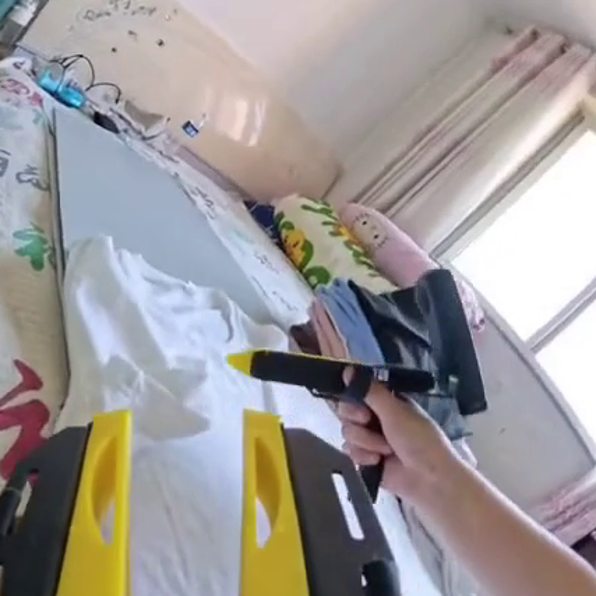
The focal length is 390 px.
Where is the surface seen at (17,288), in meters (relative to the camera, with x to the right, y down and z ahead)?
(-0.253, -0.022, 0.300)

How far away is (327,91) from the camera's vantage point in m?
2.375

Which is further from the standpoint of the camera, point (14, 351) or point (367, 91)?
point (367, 91)

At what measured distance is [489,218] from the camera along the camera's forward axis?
230.7cm

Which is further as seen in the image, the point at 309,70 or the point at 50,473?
the point at 309,70

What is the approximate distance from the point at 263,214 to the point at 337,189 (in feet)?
2.889

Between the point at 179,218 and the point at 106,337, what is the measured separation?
2.026 feet

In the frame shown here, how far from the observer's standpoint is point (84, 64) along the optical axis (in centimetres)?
124.4

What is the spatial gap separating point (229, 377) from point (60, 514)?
1.262ft

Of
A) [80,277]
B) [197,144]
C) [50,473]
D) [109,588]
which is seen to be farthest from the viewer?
[197,144]

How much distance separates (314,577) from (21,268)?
1.291 feet

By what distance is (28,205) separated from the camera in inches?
17.23

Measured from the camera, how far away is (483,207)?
2.307 meters

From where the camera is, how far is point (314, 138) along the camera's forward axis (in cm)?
255.0

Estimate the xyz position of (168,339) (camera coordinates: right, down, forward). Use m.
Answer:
(-0.137, 0.042, 0.400)

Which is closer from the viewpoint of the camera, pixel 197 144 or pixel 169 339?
pixel 169 339

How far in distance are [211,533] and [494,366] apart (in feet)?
6.489

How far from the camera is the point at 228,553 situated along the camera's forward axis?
227 millimetres

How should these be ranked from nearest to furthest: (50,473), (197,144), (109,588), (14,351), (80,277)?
(109,588) < (50,473) < (14,351) < (80,277) < (197,144)

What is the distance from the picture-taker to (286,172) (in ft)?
8.461

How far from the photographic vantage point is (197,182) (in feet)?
5.412

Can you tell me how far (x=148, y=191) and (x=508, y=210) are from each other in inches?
85.69

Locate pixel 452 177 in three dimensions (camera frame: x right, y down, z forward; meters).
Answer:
(0.918, -0.721, 2.259)
